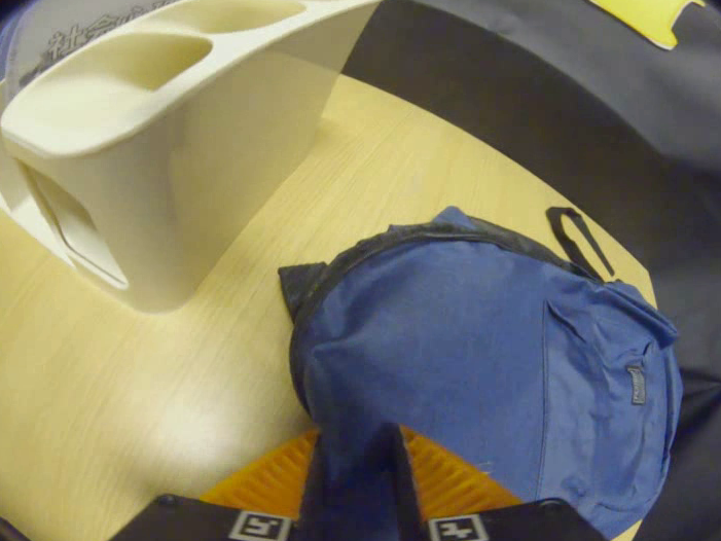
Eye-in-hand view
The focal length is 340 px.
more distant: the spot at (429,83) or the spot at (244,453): The spot at (429,83).
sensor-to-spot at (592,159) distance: 458 millimetres.
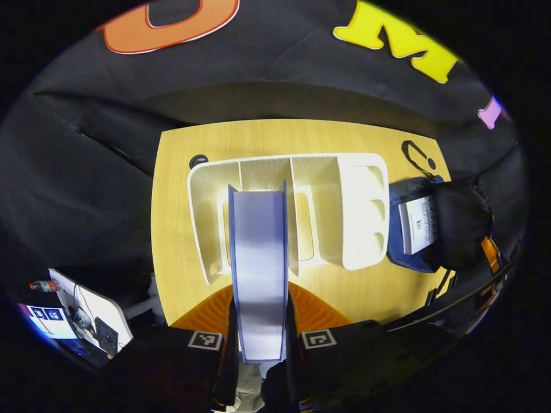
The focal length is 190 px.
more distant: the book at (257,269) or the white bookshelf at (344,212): The white bookshelf.
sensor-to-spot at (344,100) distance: 395 millimetres.
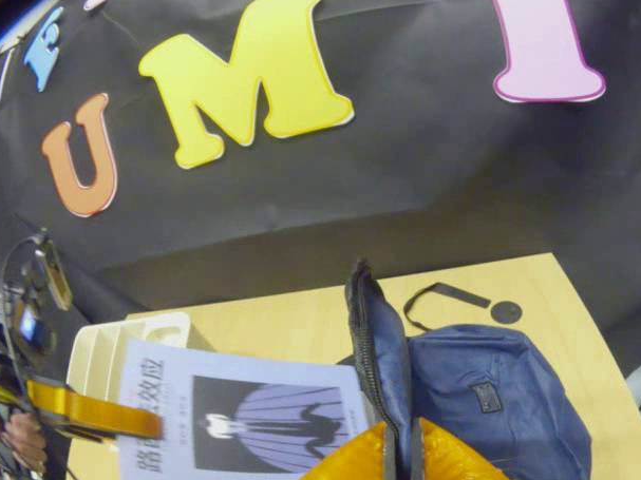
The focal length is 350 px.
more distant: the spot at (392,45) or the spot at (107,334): The spot at (107,334).
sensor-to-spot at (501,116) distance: 486 millimetres.
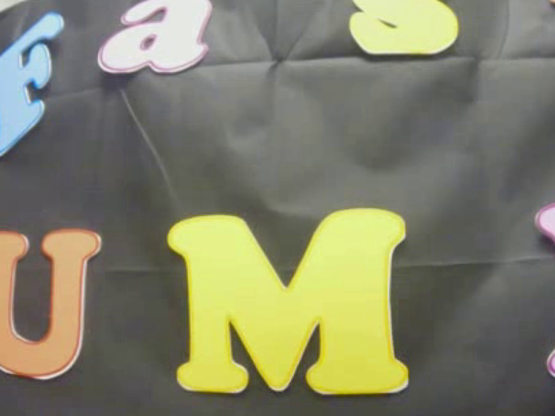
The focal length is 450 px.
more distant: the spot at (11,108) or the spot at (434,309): The spot at (11,108).
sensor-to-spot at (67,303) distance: 728 millimetres.
